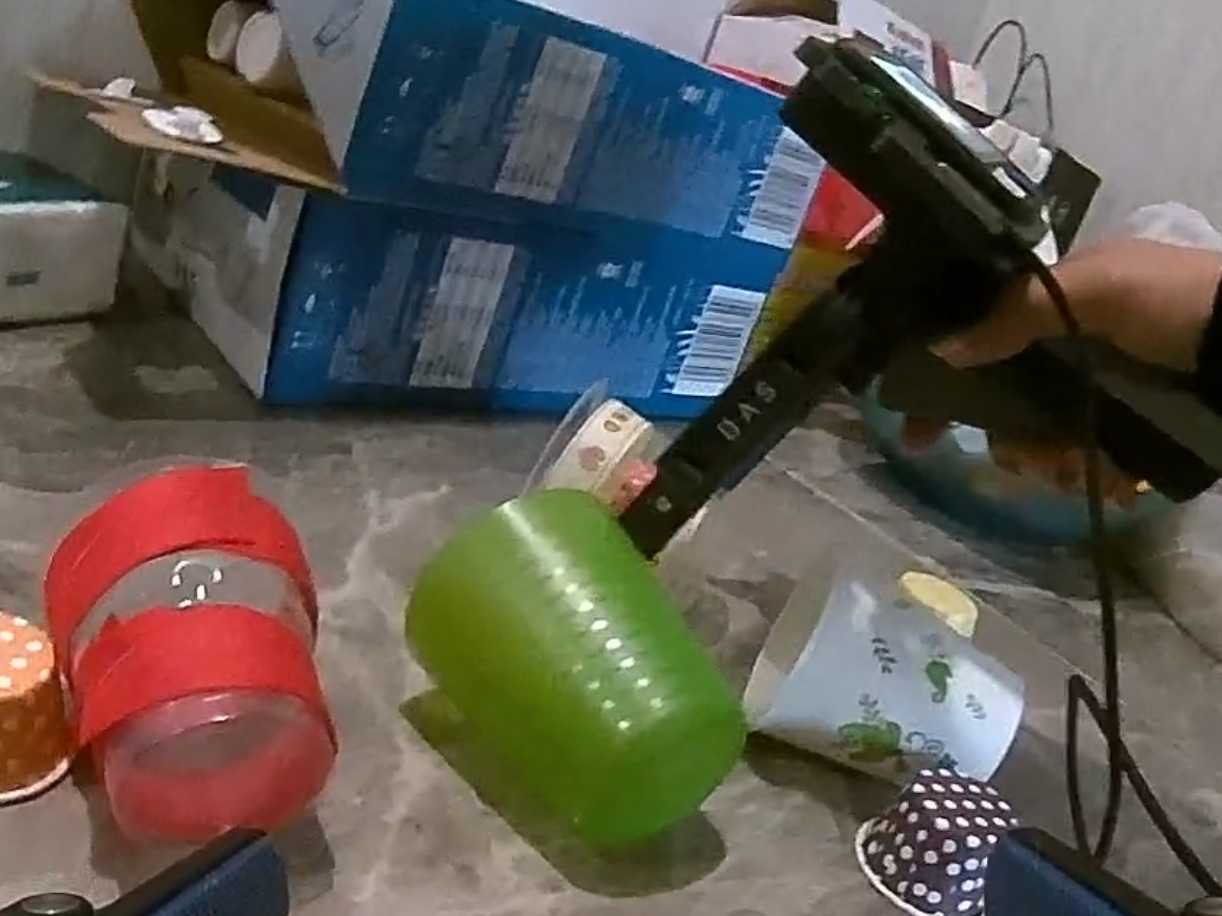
Prompt: After a 180-degree roll of the camera about its lens axis, is the green plastic cup at x=541, y=618 pictured to the left or right of the white paper cup at x=863, y=677?
Response: right

Prompt: If the box drawn around the white paper cup at x=863, y=677 is expanded until it covers the green plastic cup at x=541, y=618 too, which vertical edge of the box stays where it was, the left or right one?
Response: right

